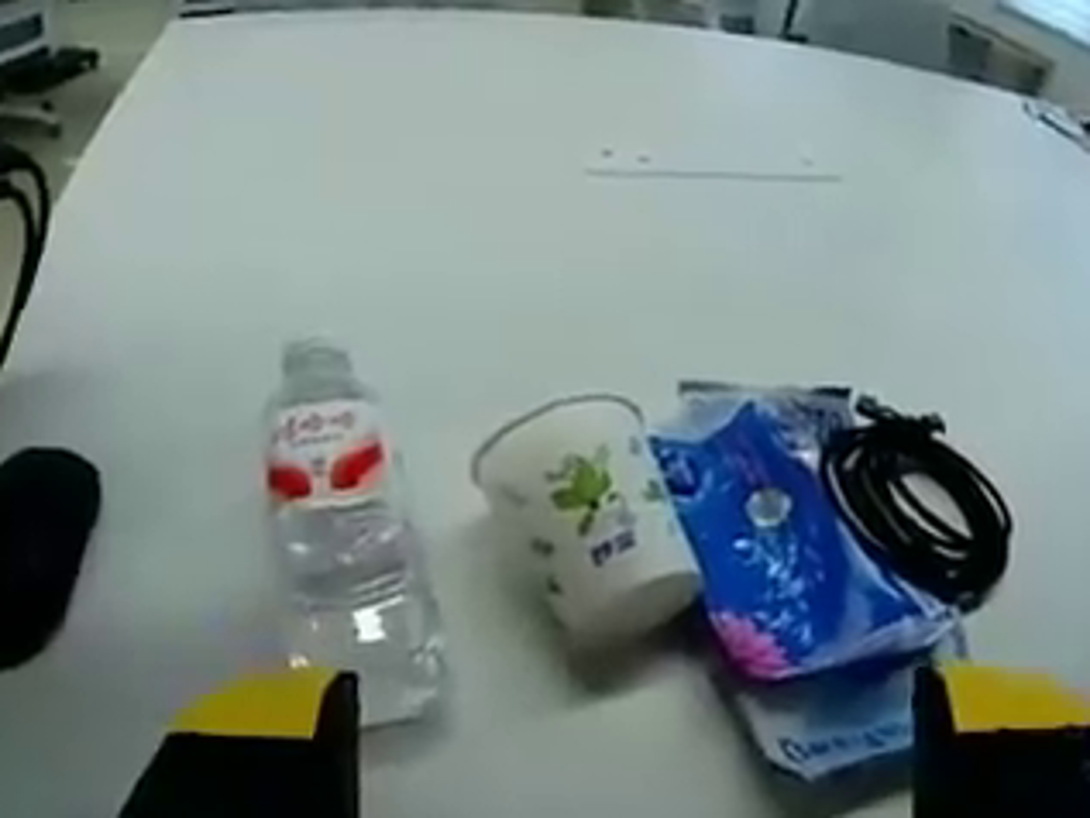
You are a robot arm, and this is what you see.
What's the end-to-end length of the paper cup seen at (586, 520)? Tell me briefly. Roughly 3.6 inches at its longest.
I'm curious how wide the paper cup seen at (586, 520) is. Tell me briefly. 2.3 inches, roughly.
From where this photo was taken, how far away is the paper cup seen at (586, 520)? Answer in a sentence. That's 9.6 inches.
